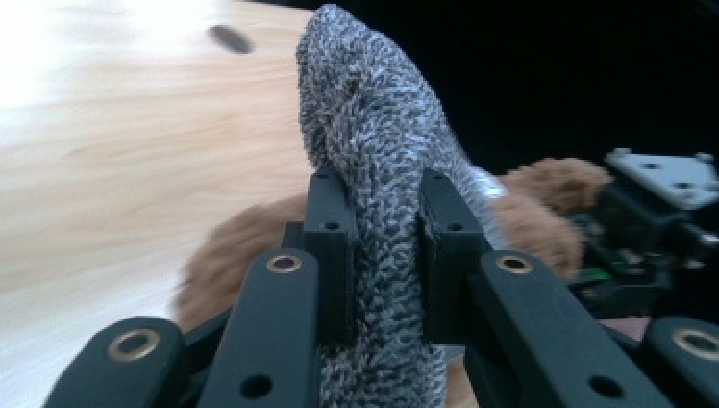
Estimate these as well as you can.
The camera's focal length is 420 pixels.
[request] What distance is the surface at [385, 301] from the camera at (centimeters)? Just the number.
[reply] 8.9
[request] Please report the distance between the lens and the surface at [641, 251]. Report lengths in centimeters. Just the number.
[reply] 24.4
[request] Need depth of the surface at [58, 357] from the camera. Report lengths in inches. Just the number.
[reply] 7.4
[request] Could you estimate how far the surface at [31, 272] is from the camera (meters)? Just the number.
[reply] 0.205
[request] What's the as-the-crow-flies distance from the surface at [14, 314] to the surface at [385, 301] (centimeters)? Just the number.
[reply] 19.7
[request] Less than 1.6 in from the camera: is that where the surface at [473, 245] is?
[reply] no
